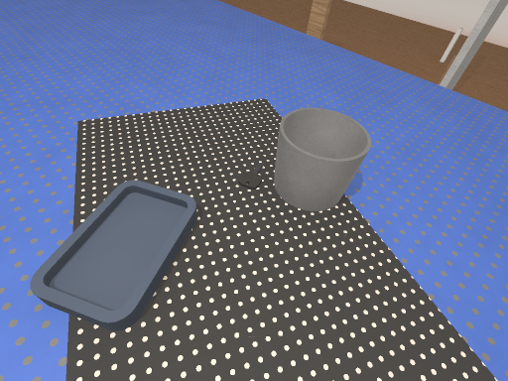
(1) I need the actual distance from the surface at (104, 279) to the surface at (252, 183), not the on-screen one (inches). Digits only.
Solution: 6.8
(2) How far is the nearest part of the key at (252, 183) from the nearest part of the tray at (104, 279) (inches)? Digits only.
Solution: 2.4
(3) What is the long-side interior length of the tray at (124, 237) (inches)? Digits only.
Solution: 4.4
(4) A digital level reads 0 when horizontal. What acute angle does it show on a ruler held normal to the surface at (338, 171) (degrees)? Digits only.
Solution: 3
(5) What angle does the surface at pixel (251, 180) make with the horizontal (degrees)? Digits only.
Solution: 1
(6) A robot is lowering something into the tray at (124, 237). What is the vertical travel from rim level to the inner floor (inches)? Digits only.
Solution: 0.4
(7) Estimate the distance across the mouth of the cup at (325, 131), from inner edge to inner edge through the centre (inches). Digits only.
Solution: 3.3
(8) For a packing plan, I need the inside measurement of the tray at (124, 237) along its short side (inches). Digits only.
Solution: 2.7
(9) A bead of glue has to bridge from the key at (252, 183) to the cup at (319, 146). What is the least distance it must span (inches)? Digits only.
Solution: 0.6
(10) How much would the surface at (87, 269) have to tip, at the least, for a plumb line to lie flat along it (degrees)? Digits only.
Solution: 90
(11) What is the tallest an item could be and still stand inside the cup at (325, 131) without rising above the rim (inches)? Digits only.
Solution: 2.9
